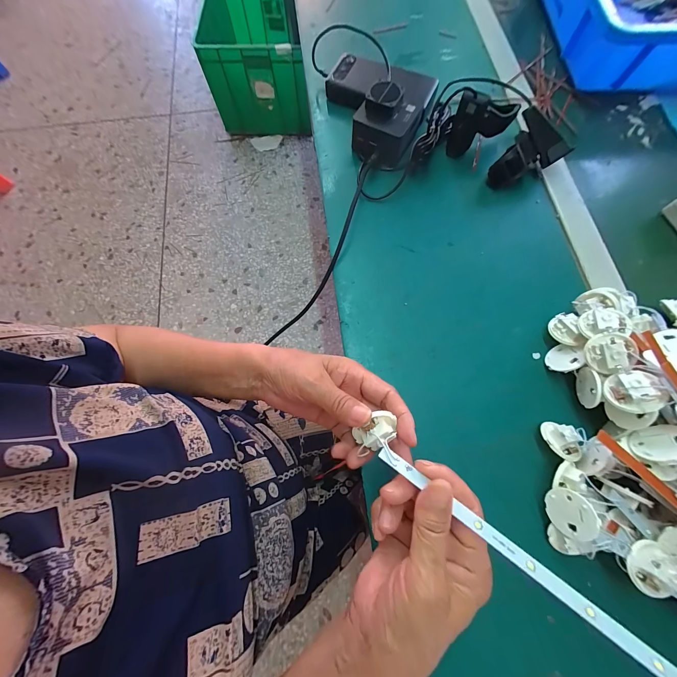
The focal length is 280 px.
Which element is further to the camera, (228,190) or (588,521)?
(228,190)

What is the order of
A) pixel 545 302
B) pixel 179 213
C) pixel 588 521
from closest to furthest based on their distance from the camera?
pixel 588 521 < pixel 545 302 < pixel 179 213

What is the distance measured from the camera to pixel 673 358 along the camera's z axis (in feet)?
0.857

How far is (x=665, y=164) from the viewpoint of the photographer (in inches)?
15.71

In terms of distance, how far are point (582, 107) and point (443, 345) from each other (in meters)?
0.447

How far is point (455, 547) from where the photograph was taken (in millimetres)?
185

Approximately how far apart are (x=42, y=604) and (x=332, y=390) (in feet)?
0.610

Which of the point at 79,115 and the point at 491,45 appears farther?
the point at 79,115

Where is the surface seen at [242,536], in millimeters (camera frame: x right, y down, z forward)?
(-80, 165, 237)

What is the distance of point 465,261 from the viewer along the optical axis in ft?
1.167

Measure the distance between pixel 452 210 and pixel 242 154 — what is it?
56.58 inches

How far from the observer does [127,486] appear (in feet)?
0.619

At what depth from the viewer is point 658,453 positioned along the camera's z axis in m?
0.229

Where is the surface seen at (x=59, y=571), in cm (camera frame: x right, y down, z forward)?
(-14.0, 11.7, 14.3)

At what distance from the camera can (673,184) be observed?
1.270ft

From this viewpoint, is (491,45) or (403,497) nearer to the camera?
(403,497)

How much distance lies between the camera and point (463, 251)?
0.360m

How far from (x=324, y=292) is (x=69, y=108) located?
5.724 feet

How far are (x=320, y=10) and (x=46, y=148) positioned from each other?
1740mm

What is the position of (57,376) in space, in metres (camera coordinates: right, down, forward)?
(-0.195, 0.026, 0.198)

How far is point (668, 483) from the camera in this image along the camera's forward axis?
0.752 feet

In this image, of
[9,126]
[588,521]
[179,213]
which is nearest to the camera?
[588,521]

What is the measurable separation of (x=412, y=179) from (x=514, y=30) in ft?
1.436
